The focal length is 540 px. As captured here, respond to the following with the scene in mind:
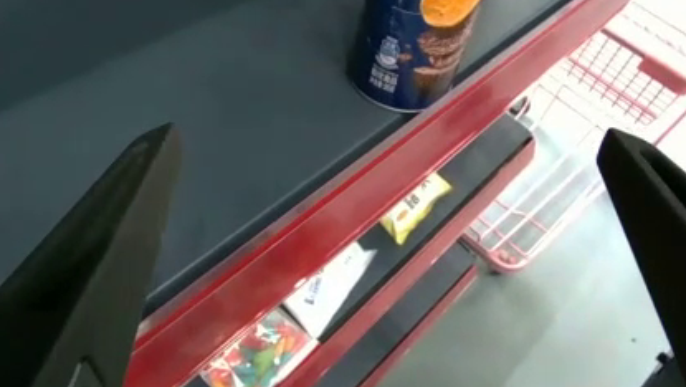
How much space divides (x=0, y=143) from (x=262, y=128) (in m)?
0.13

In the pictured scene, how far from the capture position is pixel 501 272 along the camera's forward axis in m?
1.31

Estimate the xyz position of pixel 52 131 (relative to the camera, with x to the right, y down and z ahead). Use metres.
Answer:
(-0.152, -0.032, 0.283)

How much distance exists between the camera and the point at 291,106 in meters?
0.31

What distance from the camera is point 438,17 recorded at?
0.27 m

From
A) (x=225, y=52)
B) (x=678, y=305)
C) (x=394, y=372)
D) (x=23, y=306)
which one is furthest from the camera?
(x=394, y=372)

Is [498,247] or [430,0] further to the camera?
[498,247]

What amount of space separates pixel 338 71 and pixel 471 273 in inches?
38.17

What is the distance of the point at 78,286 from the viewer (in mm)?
80

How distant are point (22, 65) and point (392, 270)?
51.7 cm

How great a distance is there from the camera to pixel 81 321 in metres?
0.08

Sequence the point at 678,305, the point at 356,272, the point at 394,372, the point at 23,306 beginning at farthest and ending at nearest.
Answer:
1. the point at 394,372
2. the point at 356,272
3. the point at 678,305
4. the point at 23,306

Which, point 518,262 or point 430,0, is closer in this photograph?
point 430,0

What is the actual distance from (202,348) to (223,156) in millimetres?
97

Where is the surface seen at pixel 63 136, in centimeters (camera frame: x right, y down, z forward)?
(-14.6, -3.0, 28.3)

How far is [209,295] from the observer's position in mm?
248

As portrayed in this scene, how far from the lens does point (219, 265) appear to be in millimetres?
252

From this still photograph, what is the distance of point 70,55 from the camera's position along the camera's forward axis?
0.32 m

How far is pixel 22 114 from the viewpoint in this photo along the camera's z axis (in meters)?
0.29

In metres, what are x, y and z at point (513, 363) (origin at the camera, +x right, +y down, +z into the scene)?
(0.401, 0.401, 1.289)

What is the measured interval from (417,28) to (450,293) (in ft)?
3.18

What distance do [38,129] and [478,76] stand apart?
25.8 cm

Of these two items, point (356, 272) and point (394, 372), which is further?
point (394, 372)
